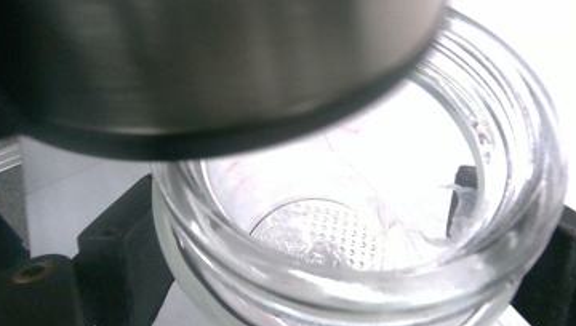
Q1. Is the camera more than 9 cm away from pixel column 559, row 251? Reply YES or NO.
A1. NO

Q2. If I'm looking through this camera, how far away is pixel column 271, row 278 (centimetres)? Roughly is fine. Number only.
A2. 6

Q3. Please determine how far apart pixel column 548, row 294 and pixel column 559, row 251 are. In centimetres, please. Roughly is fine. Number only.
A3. 1

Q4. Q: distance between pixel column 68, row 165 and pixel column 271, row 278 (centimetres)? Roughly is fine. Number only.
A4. 23

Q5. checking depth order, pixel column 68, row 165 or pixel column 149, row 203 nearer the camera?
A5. pixel column 149, row 203

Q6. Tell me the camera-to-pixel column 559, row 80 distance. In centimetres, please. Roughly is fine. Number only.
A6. 25

